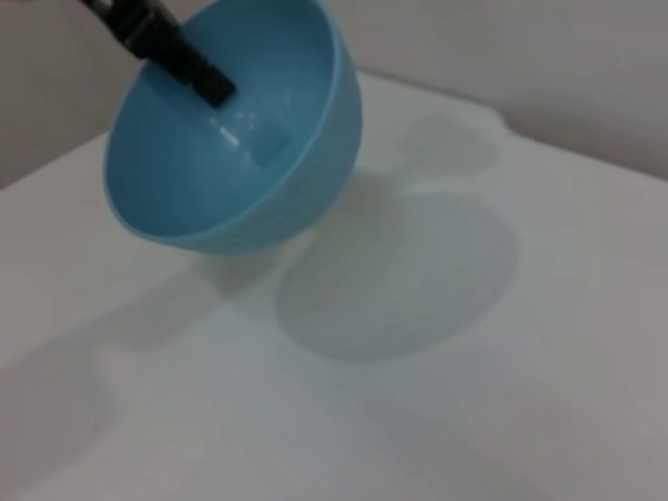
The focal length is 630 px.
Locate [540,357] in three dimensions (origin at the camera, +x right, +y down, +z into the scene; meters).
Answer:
(0.109, 0.058, 0.348)

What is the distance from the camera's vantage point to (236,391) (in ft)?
1.272

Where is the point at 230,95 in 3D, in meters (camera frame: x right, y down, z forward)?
(-0.073, -0.103, 0.418)

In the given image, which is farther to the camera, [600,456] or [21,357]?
[21,357]

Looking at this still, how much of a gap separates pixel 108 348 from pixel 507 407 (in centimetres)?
27.6

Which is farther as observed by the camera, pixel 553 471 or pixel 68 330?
pixel 68 330

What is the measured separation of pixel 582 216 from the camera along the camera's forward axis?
1.366 feet

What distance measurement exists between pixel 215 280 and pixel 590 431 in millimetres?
278

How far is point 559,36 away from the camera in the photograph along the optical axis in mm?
435

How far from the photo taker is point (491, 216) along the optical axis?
17.26 inches

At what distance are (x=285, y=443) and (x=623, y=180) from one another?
28.1 cm

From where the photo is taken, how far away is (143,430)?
381 millimetres

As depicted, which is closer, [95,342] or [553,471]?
[553,471]

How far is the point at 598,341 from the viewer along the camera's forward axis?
13.60 inches

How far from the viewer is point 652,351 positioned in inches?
13.14

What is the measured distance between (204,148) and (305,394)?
0.173 meters

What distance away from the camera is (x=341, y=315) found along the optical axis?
0.407m
